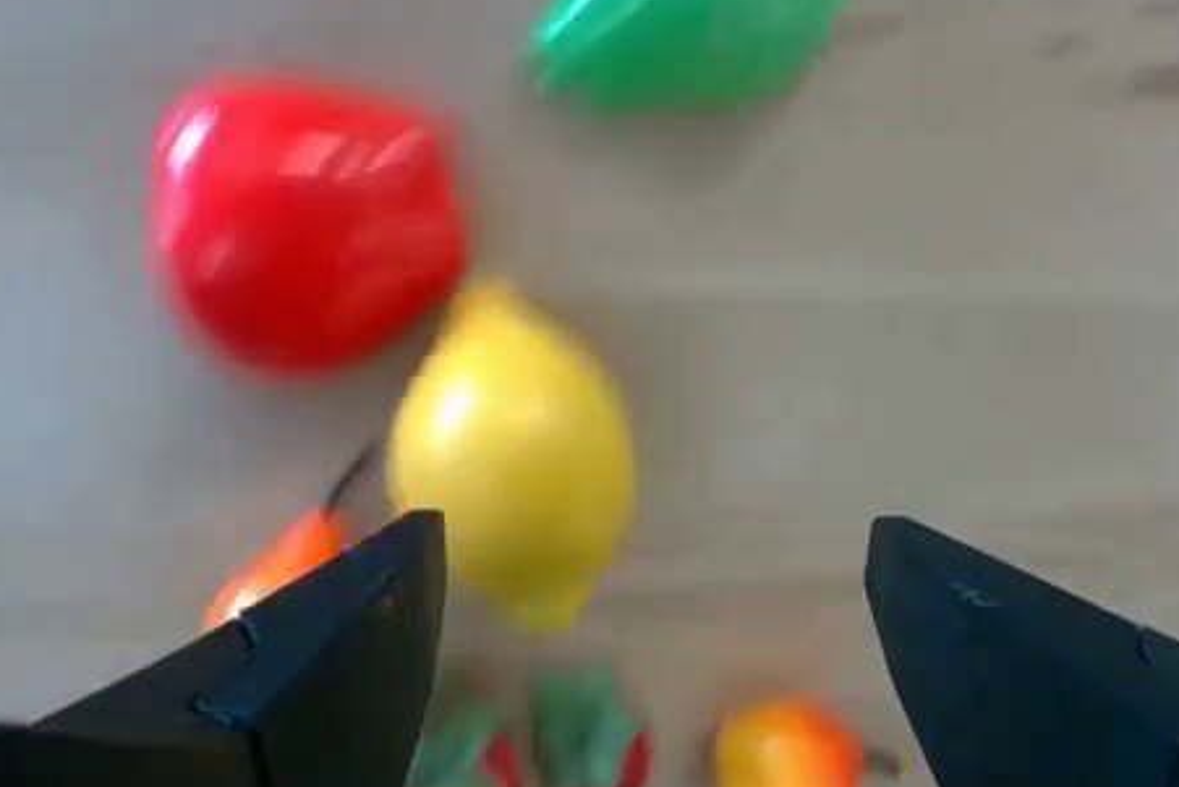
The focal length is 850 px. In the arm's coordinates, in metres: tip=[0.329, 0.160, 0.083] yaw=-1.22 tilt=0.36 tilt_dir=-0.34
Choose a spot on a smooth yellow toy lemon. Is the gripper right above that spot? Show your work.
Smooth yellow toy lemon: pixel (513, 490)
Spot straight below the gripper: (591, 515)
Offset right in the picture ≈ -0.013 m
Offset up in the picture ≈ 0.005 m
Picture right, in the arm's axes = (cos(yaw), sin(yaw)) = (cos(-1.22), sin(-1.22)) = (0.344, -0.939)
Picture up, in the arm's axes = (-sin(yaw), cos(yaw)) = (0.939, 0.344)
Move = offset right * picture right + offset up * picture up = -0.013 * (0.344, -0.939) + 0.005 * (0.939, 0.344) = (0.000, 0.014) m
Target = tip + move = (0.329, 0.160) + (0.000, 0.014) = (0.329, 0.174) m
Distance to move = sqrt(0.000^2 + 0.014^2) = 0.014 m
Lined up (within 0.02 m)? 0.014 < 0.02, so yes
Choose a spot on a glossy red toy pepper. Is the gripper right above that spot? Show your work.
Glossy red toy pepper: pixel (304, 220)
Spot straight below the gripper: (591, 515)
Offset right in the picture ≈ -0.046 m
Offset up in the picture ≈ 0.050 m
Picture right, in the arm's axes = (cos(yaw), sin(yaw)) = (cos(-1.22), sin(-1.22)) = (0.344, -0.939)
Picture up, in the arm's axes = (-sin(yaw), cos(yaw)) = (0.939, 0.344)
Move = offset right * picture right + offset up * picture up = -0.046 * (0.344, -0.939) + 0.050 * (0.939, 0.344) = (0.031, 0.060) m
Target = tip + move = (0.329, 0.160) + (0.031, 0.060) = (0.360, 0.220) m
Distance to move = sqrt(0.031^2 + 0.060^2) = 0.068 m
Lined up (within 0.02 m)? 0.068 >= 0.02, so no
